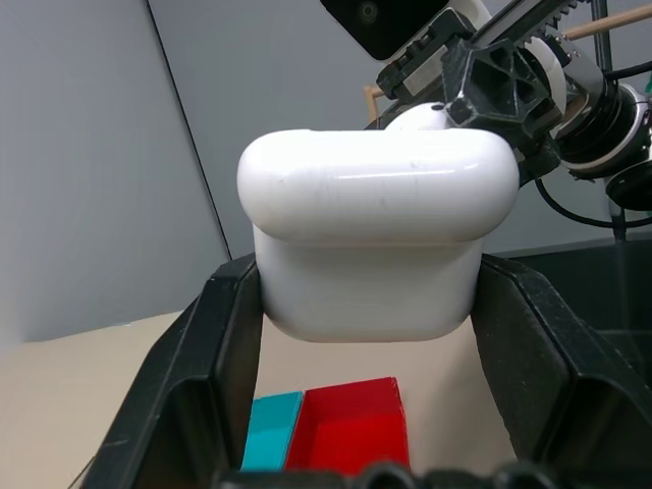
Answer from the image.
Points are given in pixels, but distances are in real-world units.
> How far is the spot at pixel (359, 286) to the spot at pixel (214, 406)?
3.8 cm.
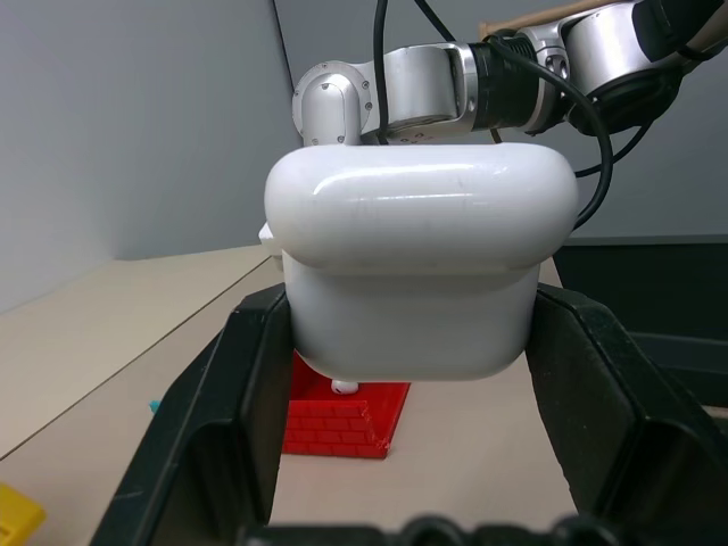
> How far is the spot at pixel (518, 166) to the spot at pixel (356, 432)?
18.3 cm.
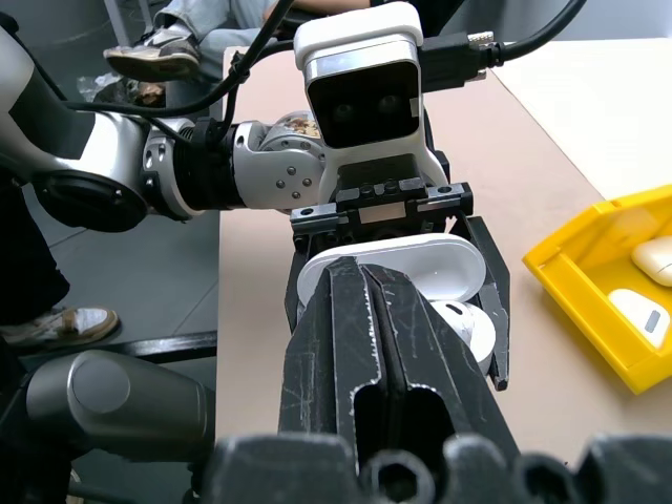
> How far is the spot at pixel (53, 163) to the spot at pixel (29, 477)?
25.5 cm.
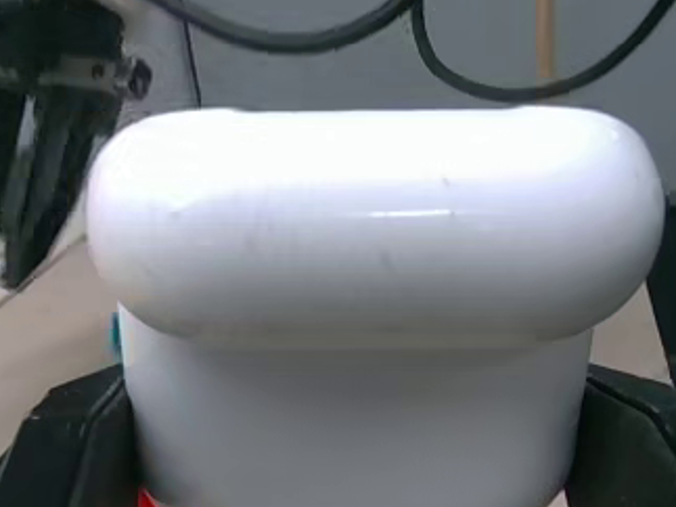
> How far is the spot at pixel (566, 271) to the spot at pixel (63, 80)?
27.4 cm.
